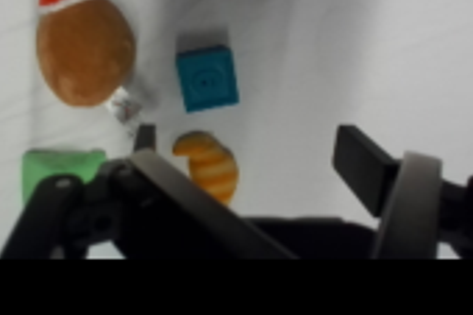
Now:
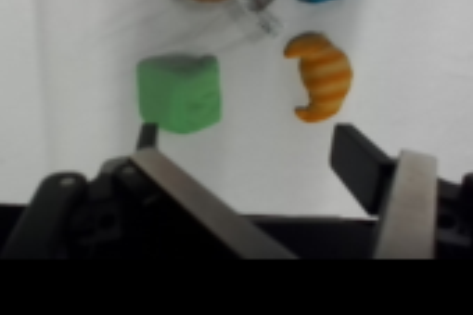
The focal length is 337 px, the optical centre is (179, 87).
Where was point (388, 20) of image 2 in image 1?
[273, 123]
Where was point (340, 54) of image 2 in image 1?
[226, 154]
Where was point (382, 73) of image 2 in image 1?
[271, 173]
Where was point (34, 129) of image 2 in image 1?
out of view
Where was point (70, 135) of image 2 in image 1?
out of view
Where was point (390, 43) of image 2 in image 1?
[277, 144]
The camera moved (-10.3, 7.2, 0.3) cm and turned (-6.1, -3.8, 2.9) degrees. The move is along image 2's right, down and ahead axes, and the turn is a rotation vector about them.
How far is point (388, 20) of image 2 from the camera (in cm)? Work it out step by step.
In image 1: (273, 123)
Lens distortion: small
With the camera's turn undone = (273, 123) rotated by (6.1, 3.8, -2.9) degrees = (298, 82)
Disparity in x = 298 - 388 = -90 px
Pixels from centre = 298 - 179 = 119 px
Depth = (focal length × move right - pixels from centre × move ahead) / disparity = (337 × (-10.3) - 119 × 0.3) / (-90) = (-3471.1 - 35.7) / (-90) = -3506.8 / (-90) = 39.0 cm
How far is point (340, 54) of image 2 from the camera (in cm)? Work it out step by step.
In image 1: (226, 154)
Lens distortion: small
With the camera's turn undone = (226, 154) rotated by (6.1, 3.8, -2.9) degrees = (251, 115)
Disparity in x = 251 - 340 = -89 px
Pixels from centre = 251 - 179 = 72 px
Depth = (focal length × move right - pixels from centre × move ahead) / disparity = (337 × (-10.3) - 72 × 0.3) / (-89) = (-3471.1 - 21.6) / (-89) = -3492.7 / (-89) = 39.2 cm
